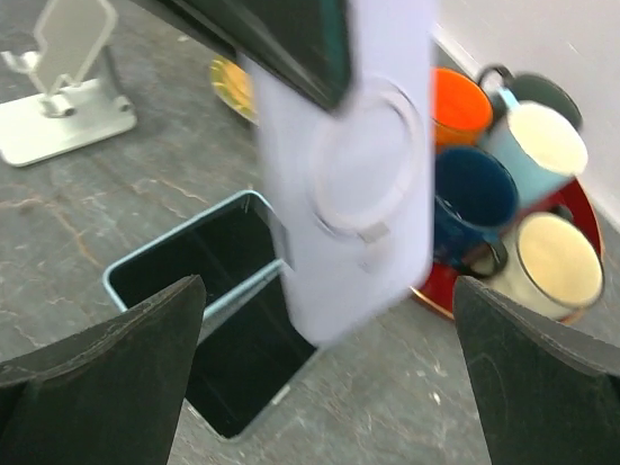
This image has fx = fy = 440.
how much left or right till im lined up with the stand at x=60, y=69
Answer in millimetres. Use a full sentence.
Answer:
I need to move sideways to line up with the stand at x=60, y=69, and the move is 207 millimetres to the left.
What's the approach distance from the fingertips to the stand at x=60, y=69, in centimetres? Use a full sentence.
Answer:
The fingertips would draw even with the stand at x=60, y=69 after a forward move of 23.1 centimetres.
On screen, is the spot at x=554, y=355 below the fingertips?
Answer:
Yes.
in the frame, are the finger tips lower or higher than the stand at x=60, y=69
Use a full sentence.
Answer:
The finger tips are lower in the frame.
